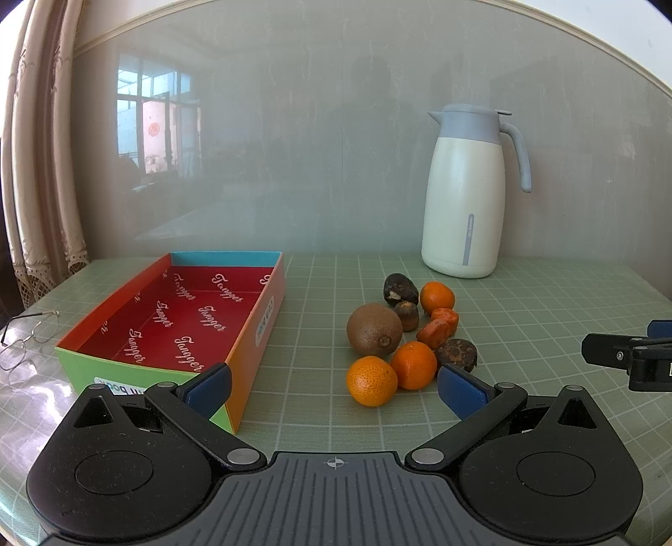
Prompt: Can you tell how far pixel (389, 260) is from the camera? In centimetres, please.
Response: 54.6 centimetres

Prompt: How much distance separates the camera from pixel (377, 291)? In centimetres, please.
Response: 43.9 centimetres

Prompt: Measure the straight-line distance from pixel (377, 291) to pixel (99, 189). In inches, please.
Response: 26.5 inches

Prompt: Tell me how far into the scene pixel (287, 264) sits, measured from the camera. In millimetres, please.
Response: 528 millimetres

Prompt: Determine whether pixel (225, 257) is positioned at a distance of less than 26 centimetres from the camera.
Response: Nope

